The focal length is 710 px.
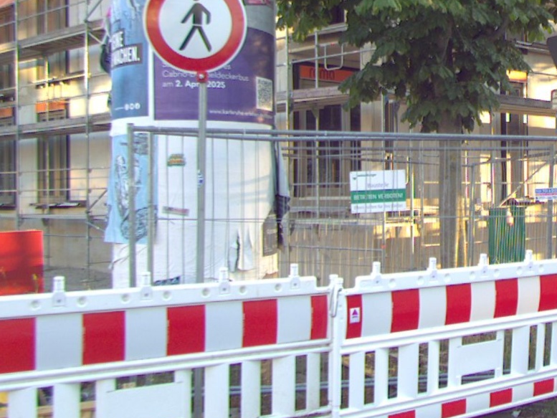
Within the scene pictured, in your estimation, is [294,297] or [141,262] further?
[294,297]

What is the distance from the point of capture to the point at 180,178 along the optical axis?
5731mm

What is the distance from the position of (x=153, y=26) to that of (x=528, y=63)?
5.06 meters

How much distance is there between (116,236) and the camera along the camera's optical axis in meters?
6.02

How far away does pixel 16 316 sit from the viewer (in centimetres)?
951

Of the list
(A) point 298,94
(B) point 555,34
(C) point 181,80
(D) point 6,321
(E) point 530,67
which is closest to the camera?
(C) point 181,80

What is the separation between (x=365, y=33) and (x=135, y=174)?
344cm

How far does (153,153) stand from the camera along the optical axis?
5754 millimetres

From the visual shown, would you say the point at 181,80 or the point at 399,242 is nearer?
the point at 181,80

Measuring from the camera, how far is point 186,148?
4896 mm

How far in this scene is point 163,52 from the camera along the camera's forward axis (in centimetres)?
443

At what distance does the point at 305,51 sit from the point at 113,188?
8572mm

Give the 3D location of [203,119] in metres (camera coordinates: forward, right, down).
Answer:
(5.58, -0.54, -0.65)

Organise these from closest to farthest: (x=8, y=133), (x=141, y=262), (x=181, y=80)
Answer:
(x=141, y=262)
(x=181, y=80)
(x=8, y=133)

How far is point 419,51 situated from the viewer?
711cm

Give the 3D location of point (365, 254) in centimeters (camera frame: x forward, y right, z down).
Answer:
(1256, 155, 77)

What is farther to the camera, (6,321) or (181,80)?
(6,321)

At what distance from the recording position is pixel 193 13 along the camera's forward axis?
14.5 ft

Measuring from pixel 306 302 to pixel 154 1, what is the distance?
8.14 meters

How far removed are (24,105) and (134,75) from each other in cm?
1642

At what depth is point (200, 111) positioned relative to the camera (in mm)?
4934

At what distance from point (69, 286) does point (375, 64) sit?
4.10 m

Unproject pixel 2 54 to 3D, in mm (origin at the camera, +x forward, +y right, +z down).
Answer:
(20240, -6947, -3890)
